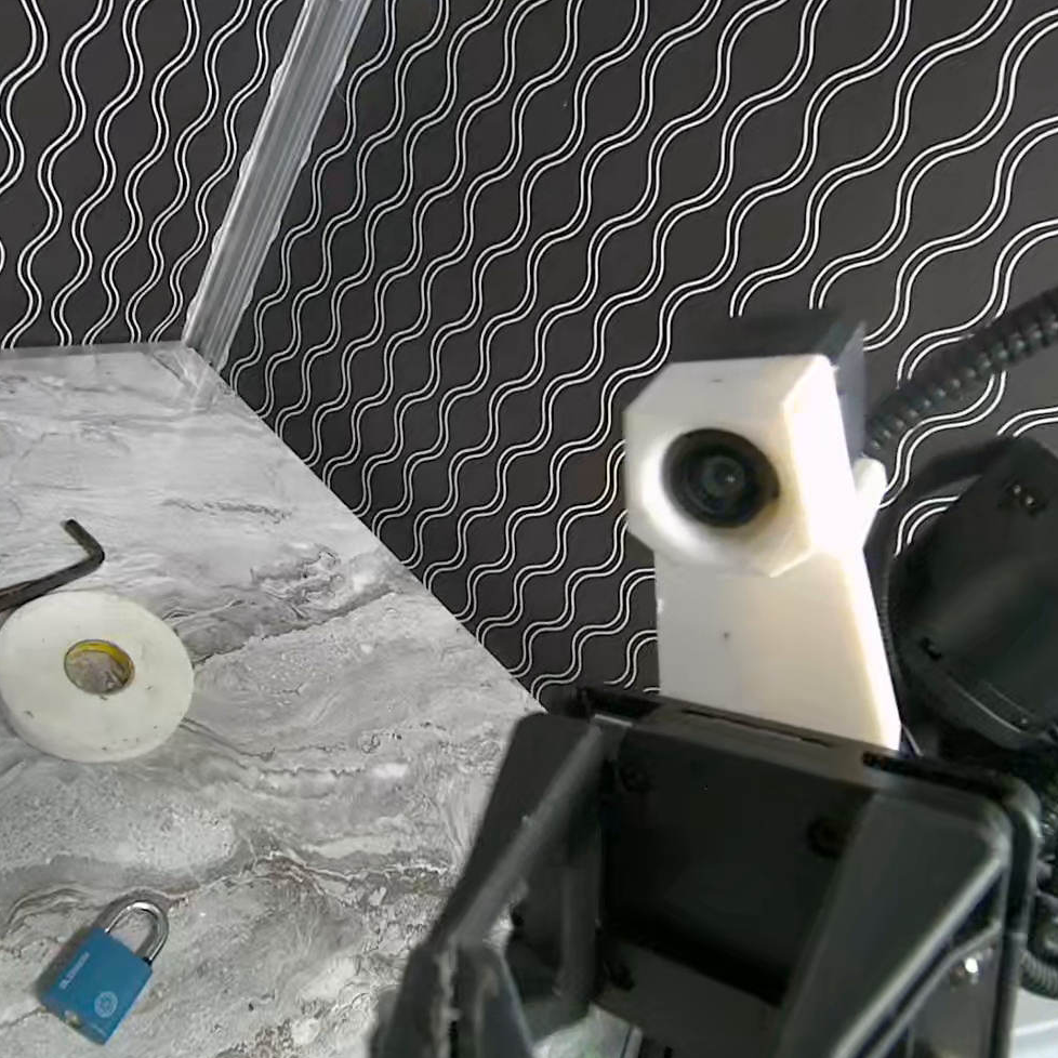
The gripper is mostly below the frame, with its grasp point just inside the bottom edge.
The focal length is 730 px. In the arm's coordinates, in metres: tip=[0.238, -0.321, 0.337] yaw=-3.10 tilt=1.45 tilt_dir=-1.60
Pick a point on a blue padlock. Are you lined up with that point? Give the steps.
Blue padlock: pixel (102, 980)
Where the gripper would land, going straight down: below the image
Offset right in the image: about -0.014 m
Offset up in the image: about 0.135 m
Image right, in the arm's axes = (cos(yaw), sin(yaw)) = (cos(-3.10), sin(-3.10)) = (-0.999, -0.042)
Image up, in the arm's axes = (-sin(yaw), cos(yaw)) = (0.042, -0.999)
Move = offset right * image right + offset up * image up = -0.014 * (-0.999, -0.042) + 0.135 * (0.042, -0.999) = (0.020, -0.134) m
Target = tip + move = (0.238, -0.321) + (0.020, -0.134) = (0.258, -0.455) m
Distance to move = sqrt(0.020^2 + (-0.134)^2) = 0.135 m
Lined up (within 0.02 m)? 0.135 >= 0.02, so no
